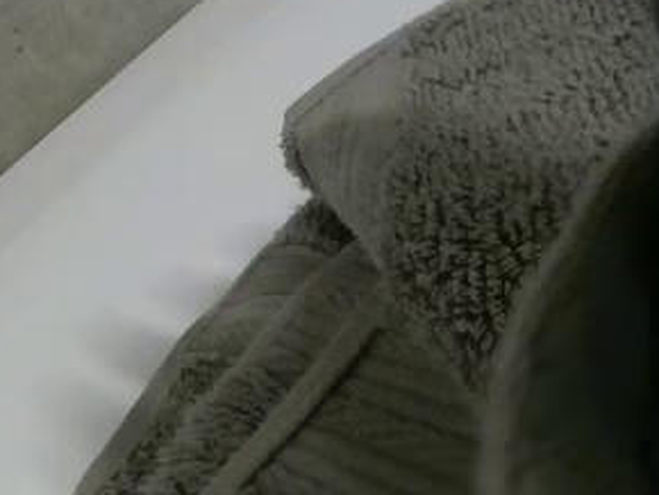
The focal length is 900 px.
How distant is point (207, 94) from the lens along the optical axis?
1.444 feet

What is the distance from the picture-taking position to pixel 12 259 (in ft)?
1.336

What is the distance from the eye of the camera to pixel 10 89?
579 mm

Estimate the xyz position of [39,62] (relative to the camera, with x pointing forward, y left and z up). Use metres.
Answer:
(0.589, 0.196, 0.126)

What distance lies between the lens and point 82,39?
60.5cm

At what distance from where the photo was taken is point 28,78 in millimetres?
585

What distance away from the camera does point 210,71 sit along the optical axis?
0.473m

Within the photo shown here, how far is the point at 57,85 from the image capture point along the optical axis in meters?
0.597

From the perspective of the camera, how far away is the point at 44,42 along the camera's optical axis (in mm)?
589

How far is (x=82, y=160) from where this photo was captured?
476 mm

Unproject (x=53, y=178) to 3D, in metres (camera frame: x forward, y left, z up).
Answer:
(0.482, 0.153, 0.039)
